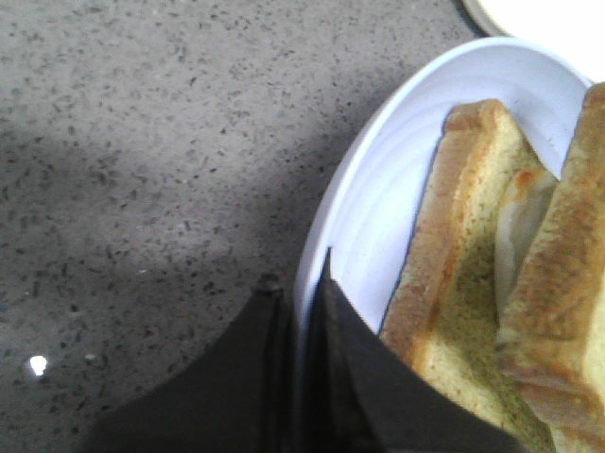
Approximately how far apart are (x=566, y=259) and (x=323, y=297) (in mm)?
71

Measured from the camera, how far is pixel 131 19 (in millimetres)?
155

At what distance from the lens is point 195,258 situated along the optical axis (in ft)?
0.492

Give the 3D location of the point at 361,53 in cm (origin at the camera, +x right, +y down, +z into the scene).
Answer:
(2.5, -6.5, 19.8)

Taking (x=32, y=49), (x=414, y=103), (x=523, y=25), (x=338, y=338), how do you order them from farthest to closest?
(x=523, y=25)
(x=414, y=103)
(x=32, y=49)
(x=338, y=338)

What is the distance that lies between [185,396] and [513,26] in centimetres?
25.1

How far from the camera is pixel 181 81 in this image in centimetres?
15.9

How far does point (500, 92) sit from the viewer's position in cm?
18.9

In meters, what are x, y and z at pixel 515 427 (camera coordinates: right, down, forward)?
(0.074, 0.077, 0.162)

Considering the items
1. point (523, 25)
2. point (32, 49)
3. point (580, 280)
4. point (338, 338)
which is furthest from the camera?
point (523, 25)

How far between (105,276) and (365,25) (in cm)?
14.6

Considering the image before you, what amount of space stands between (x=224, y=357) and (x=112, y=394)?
0.233 ft

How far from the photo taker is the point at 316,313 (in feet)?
0.350

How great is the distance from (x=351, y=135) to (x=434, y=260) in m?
0.060

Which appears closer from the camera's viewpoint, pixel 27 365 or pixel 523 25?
pixel 27 365

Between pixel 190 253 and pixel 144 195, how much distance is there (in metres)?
0.023

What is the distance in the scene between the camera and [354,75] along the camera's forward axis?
0.194 metres

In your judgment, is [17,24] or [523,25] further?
[523,25]

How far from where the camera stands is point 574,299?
0.382ft

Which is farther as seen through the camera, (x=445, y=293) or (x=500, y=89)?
(x=500, y=89)

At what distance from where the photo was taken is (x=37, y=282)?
0.128 m

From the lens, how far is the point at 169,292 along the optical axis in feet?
0.473

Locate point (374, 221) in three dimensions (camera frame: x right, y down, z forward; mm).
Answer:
(26, 6, 166)
